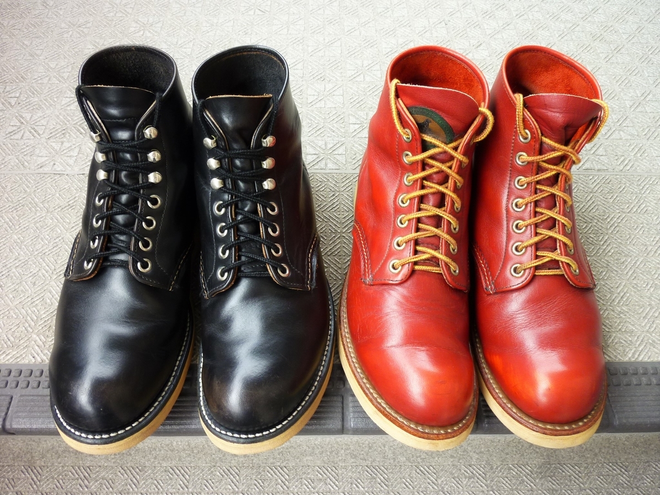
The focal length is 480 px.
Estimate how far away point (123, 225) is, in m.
0.324
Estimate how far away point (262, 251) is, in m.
0.326
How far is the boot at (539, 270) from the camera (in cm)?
38.8
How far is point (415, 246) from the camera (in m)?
0.330
